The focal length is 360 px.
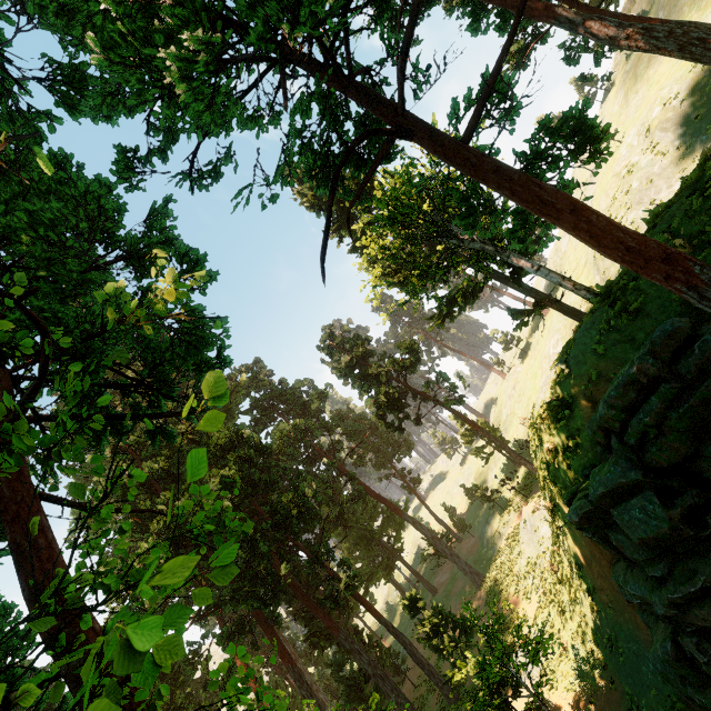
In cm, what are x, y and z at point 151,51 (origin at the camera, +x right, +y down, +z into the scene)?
(-338, -504, 590)

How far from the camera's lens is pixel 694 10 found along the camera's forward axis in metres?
30.5

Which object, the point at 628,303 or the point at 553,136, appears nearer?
the point at 553,136

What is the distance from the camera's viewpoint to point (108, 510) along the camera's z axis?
454 cm

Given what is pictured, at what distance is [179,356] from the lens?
10617mm

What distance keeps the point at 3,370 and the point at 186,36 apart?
10237 mm

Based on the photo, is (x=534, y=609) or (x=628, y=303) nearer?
(x=628, y=303)

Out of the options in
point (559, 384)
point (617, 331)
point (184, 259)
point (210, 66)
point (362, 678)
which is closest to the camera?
point (210, 66)

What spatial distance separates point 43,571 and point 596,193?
5355 cm

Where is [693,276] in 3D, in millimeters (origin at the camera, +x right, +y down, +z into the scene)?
(5624, -1321, 5910)

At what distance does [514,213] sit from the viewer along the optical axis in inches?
362

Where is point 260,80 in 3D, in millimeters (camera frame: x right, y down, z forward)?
(-2415, -6991, 9039)

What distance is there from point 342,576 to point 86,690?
72115 millimetres

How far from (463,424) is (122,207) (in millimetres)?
36916

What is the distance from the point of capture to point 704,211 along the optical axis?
9.30 m

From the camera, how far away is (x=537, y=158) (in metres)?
9.51

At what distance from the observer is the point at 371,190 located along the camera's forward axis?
29250 mm

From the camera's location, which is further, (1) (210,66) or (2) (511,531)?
(2) (511,531)

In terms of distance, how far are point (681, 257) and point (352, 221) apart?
2848 cm

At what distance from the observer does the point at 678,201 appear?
1015cm

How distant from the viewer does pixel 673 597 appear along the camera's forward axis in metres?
7.92

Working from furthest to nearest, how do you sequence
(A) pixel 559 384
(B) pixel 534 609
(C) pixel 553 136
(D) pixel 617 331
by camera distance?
(B) pixel 534 609, (A) pixel 559 384, (D) pixel 617 331, (C) pixel 553 136

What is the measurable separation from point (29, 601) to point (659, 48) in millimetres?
22981
